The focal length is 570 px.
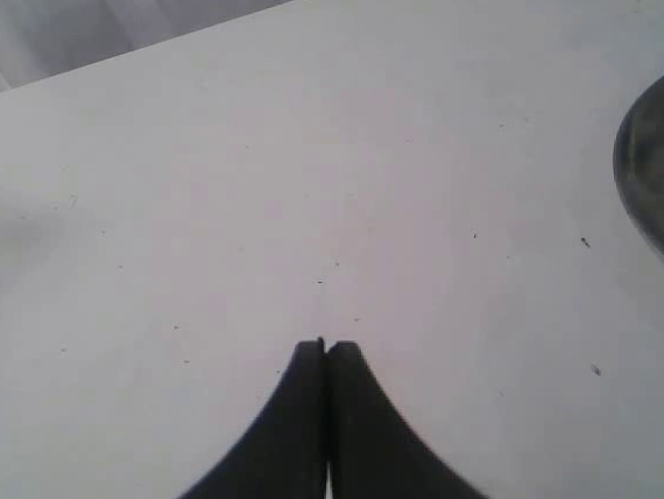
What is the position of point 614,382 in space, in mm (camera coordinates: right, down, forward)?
(117, 55, 244)

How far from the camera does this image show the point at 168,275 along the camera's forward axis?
377 mm

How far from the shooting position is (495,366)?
264 millimetres

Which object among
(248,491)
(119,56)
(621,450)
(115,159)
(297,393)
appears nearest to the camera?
(248,491)

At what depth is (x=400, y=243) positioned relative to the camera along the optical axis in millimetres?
340

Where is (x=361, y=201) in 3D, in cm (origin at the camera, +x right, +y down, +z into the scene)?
(2.0, -3.2, 37.9)

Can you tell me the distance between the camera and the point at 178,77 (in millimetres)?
634

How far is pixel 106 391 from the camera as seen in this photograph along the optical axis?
319 mm

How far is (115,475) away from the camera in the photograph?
0.280m

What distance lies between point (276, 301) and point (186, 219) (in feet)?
0.413

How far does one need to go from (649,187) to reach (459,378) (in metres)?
0.143

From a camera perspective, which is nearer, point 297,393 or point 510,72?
point 297,393

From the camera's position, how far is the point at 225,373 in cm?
30.5

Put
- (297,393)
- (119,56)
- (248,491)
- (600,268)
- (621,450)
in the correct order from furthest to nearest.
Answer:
(119,56) → (600,268) → (621,450) → (297,393) → (248,491)

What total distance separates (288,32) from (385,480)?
2.096ft

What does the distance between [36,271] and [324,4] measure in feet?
1.488

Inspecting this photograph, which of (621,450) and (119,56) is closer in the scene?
(621,450)

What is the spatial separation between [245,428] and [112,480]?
68 millimetres

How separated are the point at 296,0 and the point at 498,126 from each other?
42.4 cm

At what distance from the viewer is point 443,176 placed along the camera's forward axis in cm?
37.4

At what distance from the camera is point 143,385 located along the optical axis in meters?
0.315

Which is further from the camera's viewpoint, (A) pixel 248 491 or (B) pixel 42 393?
(B) pixel 42 393

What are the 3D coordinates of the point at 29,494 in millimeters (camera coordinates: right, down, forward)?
(-148, 120, 284)
